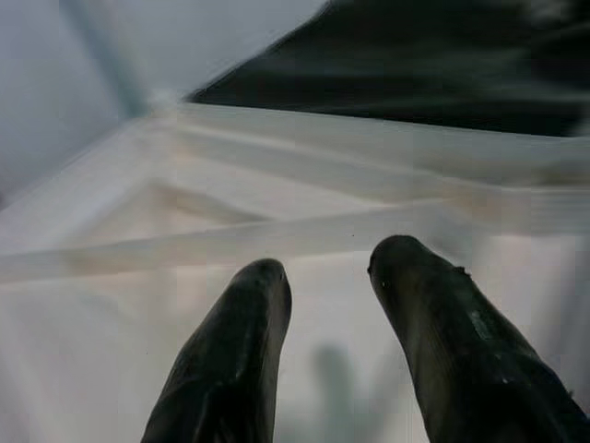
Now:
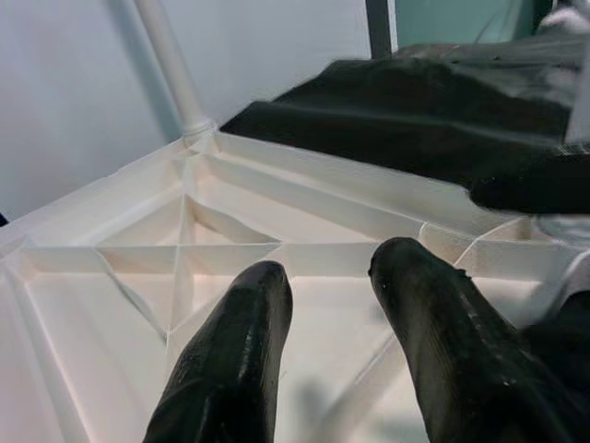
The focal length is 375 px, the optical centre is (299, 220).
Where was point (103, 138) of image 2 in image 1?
[59, 123]
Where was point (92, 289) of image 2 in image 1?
[58, 298]
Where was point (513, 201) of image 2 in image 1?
moved
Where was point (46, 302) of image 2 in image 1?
[5, 319]
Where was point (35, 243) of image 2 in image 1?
out of view
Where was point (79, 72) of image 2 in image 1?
[17, 47]
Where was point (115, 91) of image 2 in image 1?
[65, 68]
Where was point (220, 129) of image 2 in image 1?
[192, 100]
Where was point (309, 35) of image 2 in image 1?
out of view
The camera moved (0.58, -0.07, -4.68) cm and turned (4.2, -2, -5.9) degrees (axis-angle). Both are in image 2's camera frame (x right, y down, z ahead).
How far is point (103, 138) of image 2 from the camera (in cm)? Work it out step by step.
In image 1: (59, 123)
Lens distortion: small
Without the rotation = (59, 123) rotated by (-4.2, 2, 5.9) degrees = (90, 131)
Parallax in x = 90 − 103 = -13 px
Pixels from centre = 90 − 299 = -209 px
Depth = (focal length × move right − pixels from centre × move ahead) / parallax = (375 × 0.58 − (-209) × (-4.68)) / (-13) = (217.5 − 978.12) / (-13) = -760.62 / (-13) = 58.5 cm
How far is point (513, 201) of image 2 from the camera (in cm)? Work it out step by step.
In image 1: it moved, so can't triangulate
Depth by eye ≈ 14.2 cm
